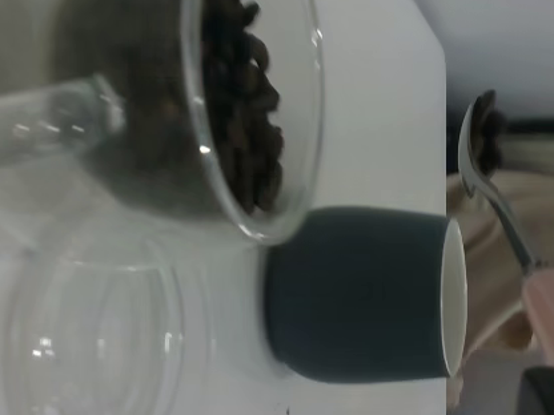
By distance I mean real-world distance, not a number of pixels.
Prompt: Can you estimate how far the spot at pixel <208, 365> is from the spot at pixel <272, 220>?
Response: 14.8 cm

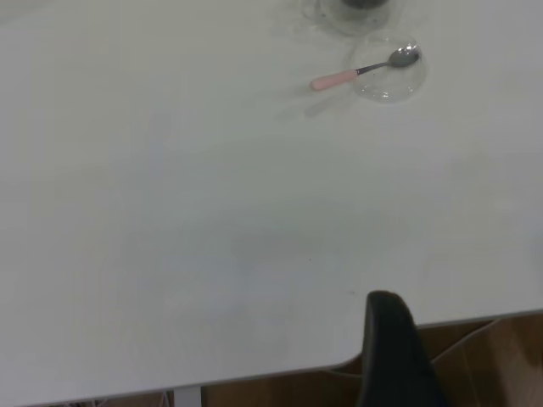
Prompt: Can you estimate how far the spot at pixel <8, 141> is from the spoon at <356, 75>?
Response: 37.9 cm

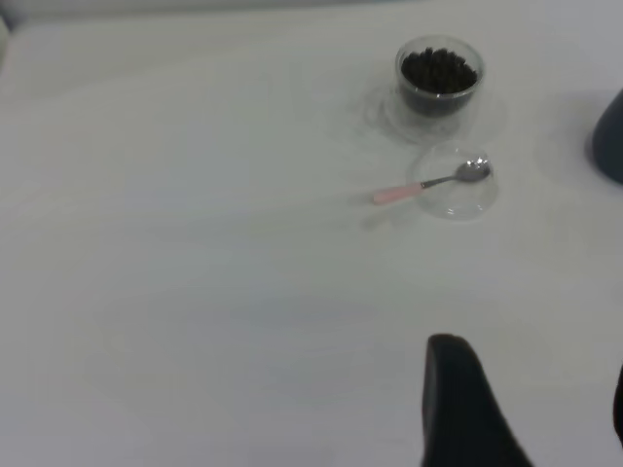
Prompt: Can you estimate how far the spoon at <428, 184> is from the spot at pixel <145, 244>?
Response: 28.2 cm

